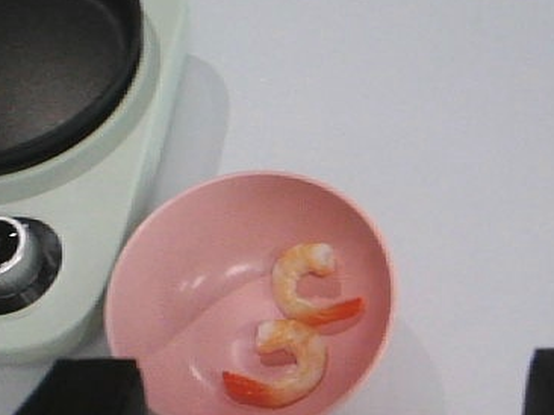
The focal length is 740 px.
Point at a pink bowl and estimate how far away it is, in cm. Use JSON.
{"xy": [188, 297], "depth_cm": 38.7}
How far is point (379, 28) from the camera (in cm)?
50.9
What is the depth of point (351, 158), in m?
0.453
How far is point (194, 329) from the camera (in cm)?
38.7
